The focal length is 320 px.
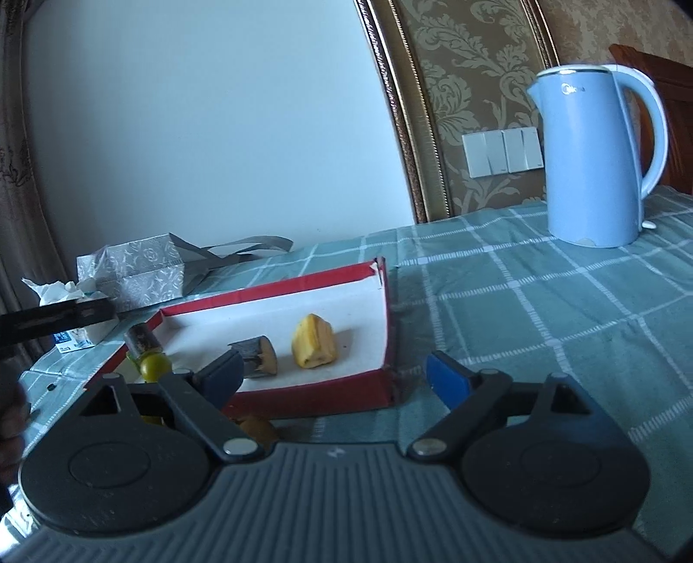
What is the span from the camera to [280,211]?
2.517 ft

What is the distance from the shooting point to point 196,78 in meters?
0.657

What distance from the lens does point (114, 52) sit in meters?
0.630

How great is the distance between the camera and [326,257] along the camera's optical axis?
1.758ft

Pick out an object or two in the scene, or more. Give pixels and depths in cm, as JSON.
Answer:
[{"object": "yellow wedge", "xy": [313, 341], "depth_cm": 26.4}]

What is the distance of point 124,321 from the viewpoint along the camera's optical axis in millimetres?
515

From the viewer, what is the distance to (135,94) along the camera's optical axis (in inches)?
26.98

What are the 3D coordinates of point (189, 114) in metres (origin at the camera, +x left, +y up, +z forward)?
(0.373, 0.414, 0.698)

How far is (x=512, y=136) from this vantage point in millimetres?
541

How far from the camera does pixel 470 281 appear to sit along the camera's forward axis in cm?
33.4

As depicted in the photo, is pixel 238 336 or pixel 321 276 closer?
pixel 238 336

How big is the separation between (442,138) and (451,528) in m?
0.653

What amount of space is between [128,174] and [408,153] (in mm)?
781

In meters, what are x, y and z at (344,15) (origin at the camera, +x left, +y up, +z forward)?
(-0.023, 0.586, 0.554)

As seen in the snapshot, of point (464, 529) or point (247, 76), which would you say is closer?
point (464, 529)

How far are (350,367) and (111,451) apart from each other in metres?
0.222

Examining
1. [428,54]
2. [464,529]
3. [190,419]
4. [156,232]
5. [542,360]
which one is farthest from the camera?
[156,232]

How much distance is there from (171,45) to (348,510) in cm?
98.1
